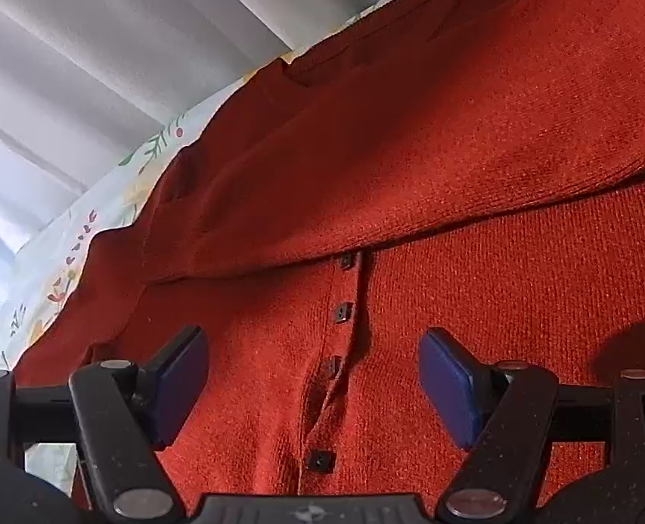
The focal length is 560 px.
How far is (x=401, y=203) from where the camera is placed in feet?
0.74

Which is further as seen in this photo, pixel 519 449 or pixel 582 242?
pixel 582 242

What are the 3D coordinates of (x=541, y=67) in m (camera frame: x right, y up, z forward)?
(0.089, 0.077, 0.205)

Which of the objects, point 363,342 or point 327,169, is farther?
point 327,169

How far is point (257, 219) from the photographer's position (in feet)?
0.97

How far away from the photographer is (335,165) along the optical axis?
0.27 m

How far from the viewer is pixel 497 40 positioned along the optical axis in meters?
0.23

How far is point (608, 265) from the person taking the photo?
16.2cm

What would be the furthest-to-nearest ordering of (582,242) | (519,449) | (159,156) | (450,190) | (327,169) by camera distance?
1. (159,156)
2. (327,169)
3. (450,190)
4. (582,242)
5. (519,449)

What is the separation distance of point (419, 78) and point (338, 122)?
50mm

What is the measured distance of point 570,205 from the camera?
0.18 meters

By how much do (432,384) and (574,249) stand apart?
3.37 inches

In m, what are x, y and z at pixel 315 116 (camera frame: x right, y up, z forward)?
(-0.004, 0.079, 0.301)

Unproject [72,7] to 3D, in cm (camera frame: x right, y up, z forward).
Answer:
(-20.7, 20.5, 39.7)

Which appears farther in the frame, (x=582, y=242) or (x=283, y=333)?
(x=283, y=333)

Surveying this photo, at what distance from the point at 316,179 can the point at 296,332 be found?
0.255 feet

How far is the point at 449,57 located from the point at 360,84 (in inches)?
2.20

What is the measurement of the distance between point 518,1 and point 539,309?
0.15m

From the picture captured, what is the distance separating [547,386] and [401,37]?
26.4 centimetres

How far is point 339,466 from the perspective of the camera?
194 millimetres

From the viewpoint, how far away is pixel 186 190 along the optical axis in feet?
1.25

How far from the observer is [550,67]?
20.2 cm

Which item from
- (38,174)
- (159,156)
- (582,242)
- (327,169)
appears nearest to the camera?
(582,242)
